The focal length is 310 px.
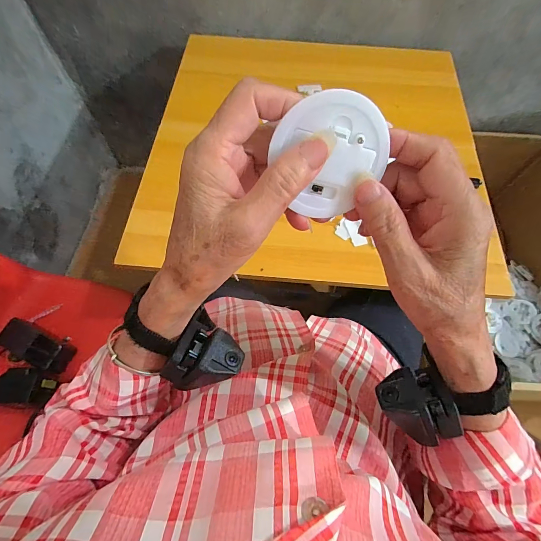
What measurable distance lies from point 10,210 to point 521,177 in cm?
145.6

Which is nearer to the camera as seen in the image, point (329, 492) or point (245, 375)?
point (329, 492)

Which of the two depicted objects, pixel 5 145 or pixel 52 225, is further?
pixel 52 225

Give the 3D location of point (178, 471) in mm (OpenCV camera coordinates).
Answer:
(-53, 116, 179)

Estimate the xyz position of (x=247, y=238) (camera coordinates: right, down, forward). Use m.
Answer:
(-0.012, -0.016, 0.159)

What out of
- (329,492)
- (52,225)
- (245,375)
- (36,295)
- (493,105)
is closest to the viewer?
(329,492)

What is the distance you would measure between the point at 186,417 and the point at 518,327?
95.5 cm

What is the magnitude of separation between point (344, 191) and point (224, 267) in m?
0.084

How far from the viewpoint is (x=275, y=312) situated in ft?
1.242

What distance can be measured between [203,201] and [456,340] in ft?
0.540

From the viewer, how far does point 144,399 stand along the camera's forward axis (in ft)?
0.842

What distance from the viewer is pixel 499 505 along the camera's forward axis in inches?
9.02

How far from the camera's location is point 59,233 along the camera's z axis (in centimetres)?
94.8

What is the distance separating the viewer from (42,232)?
887 mm

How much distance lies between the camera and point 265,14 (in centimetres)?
70.6

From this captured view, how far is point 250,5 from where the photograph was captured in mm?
693

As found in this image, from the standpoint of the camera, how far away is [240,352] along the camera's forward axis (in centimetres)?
21.9

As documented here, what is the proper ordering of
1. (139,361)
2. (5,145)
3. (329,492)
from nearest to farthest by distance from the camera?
(329,492) < (139,361) < (5,145)

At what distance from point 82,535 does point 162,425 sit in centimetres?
10.2

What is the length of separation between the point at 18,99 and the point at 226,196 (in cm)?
92.2

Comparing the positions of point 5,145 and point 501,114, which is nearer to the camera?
point 5,145

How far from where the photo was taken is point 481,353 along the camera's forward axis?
18.9 cm

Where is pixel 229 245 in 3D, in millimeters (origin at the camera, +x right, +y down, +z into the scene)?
(-22, -13, 162)
